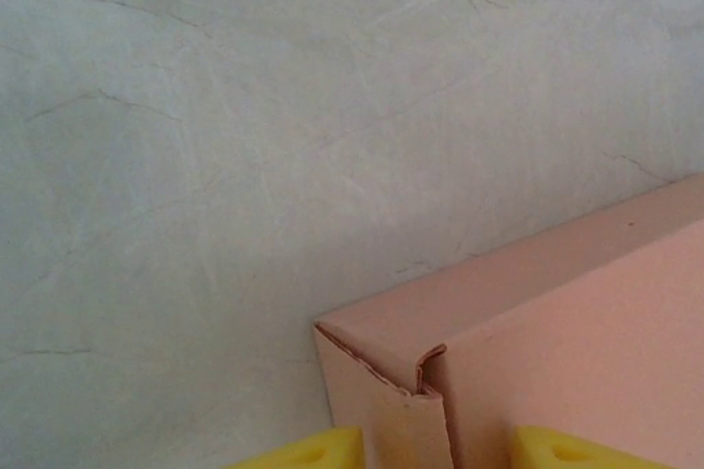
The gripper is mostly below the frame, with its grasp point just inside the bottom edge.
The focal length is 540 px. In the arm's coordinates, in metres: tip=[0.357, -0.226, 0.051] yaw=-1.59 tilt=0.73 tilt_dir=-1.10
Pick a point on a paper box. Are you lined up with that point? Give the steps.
Paper box: pixel (655, 328)
Going straight down, the gripper lands at: (436, 455)
Gap right in the image ≈ 0.051 m
Gap up in the image ≈ 0.016 m
Image right, in the arm's axes = (cos(yaw), sin(yaw)) = (cos(-1.59), sin(-1.59)) = (-0.019, -1.000)
Image up, in the arm's axes = (-sin(yaw), cos(yaw)) = (1.000, -0.019)
Move = gap right × image right + gap up × image up = 0.051 × (-0.019, -1.000) + 0.016 × (1.000, -0.019) = (0.015, -0.051) m
Goal = tip + move = (0.357, -0.226) + (0.015, -0.051) = (0.372, -0.277) m
Length of the move = √(0.015² + (-0.051)²) = 0.053 m
Lined up (within 0.02 m)? 0.053 ≥ 0.02, so no
